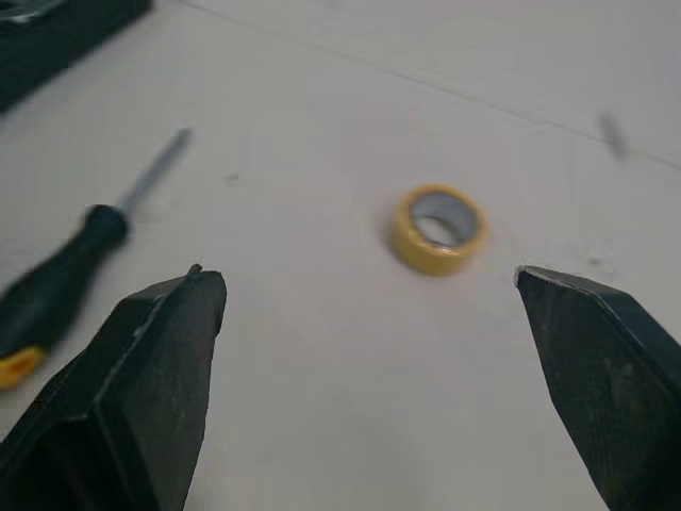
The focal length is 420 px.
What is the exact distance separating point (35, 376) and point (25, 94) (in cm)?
19.2

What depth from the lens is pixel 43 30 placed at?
0.265 meters

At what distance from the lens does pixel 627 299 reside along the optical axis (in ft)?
0.227

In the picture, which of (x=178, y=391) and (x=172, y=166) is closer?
(x=178, y=391)

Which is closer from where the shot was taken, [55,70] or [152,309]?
[152,309]

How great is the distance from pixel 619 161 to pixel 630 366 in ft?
1.058

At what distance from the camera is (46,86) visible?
27.1cm

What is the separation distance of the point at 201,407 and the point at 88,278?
14.2 centimetres

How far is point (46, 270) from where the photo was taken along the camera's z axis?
0.597 ft

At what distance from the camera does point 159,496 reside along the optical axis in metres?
0.062

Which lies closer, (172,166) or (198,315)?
(198,315)

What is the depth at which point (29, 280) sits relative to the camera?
0.178m

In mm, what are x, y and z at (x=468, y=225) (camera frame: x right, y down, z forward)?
(69, -18, 229)

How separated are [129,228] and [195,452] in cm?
16.5

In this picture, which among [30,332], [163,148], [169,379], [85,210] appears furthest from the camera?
[163,148]

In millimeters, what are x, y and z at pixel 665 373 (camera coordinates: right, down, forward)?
(44, 16, 57)

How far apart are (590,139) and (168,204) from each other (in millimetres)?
316

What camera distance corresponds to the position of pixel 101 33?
0.298 metres

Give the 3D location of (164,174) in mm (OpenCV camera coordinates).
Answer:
(-101, -48, 237)

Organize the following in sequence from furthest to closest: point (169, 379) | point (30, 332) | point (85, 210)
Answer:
point (85, 210) → point (30, 332) → point (169, 379)

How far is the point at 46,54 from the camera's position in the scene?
0.265m

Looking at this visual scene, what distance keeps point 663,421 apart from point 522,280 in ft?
0.148

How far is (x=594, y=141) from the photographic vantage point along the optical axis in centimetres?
33.1
